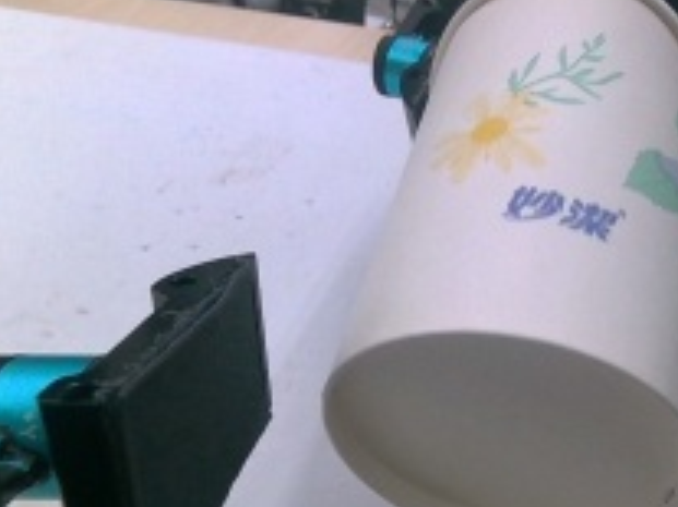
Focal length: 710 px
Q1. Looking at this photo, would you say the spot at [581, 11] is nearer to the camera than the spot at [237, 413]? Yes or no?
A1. No

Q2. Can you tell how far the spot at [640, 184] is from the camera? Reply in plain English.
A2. I'd say 0.109 meters.

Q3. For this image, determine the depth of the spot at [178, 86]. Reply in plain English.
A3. It's roughly 0.446 meters from the lens.

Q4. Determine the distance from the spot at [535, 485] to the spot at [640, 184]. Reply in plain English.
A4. The distance is about 0.052 meters.

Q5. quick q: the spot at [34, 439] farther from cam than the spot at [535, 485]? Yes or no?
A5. No

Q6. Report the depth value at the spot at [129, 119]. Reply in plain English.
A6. Its depth is about 0.412 meters.

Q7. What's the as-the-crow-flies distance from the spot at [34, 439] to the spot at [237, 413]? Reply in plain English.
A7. That's roughly 0.026 meters.

